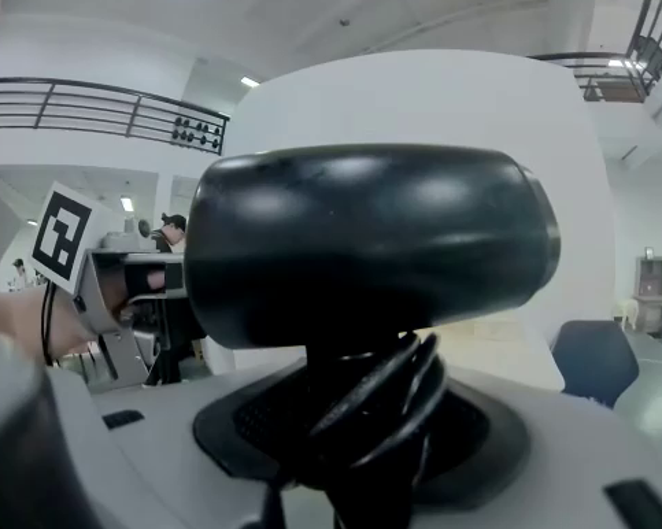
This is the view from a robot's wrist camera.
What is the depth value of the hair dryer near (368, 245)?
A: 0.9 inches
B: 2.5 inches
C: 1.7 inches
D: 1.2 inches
B
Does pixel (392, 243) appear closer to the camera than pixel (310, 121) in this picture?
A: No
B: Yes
B
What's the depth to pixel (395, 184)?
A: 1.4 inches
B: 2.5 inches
B
